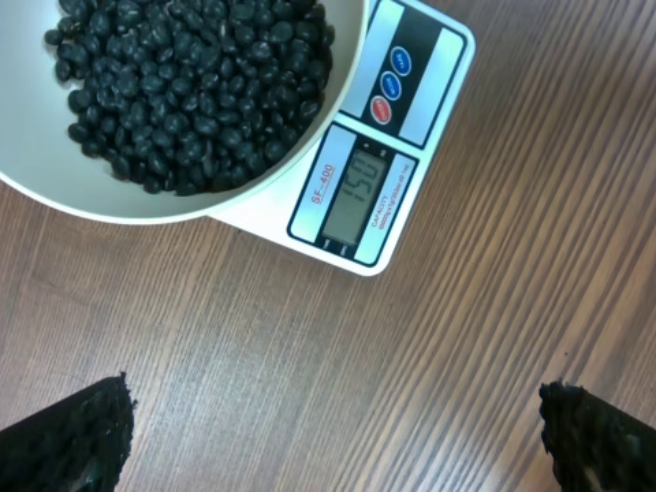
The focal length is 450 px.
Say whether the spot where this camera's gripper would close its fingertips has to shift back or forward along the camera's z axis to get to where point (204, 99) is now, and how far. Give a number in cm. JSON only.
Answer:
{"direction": "forward", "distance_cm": 10.8}

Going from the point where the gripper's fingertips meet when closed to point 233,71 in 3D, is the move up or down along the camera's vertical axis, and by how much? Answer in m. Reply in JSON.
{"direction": "up", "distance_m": 0.114}

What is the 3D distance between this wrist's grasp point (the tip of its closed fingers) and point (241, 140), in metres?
0.143

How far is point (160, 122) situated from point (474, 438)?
26.5 centimetres

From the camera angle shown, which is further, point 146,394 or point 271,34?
point 146,394

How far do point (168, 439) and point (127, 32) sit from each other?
235 mm

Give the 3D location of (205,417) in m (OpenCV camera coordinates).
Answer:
(-0.077, 0.108, 0.282)

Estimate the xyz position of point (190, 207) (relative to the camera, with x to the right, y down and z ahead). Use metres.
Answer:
(-0.054, -0.015, 0.177)

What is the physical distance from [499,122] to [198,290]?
0.209m

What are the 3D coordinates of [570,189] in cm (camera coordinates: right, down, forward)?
(15.1, -3.5, 26.9)

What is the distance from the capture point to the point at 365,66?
0.241 m

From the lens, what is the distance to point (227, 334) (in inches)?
10.89

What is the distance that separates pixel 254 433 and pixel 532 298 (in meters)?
0.197

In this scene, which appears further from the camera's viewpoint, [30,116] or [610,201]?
[610,201]

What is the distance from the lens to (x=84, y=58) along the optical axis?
8.41 inches

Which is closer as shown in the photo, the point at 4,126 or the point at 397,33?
the point at 4,126

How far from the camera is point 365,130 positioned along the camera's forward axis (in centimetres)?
24.7

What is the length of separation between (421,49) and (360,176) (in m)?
0.078

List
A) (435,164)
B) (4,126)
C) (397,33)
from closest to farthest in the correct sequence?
(4,126) → (397,33) → (435,164)

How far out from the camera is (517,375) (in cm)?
28.2

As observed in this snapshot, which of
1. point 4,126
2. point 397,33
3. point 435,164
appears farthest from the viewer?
point 435,164

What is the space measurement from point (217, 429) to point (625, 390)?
26.8 centimetres

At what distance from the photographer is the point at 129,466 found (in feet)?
0.936

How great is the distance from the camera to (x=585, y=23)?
0.847 ft

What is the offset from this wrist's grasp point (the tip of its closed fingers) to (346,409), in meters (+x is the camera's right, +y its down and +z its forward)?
(0.009, 0.070, 0.188)

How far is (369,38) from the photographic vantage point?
0.239m

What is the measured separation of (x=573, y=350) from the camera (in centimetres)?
28.1
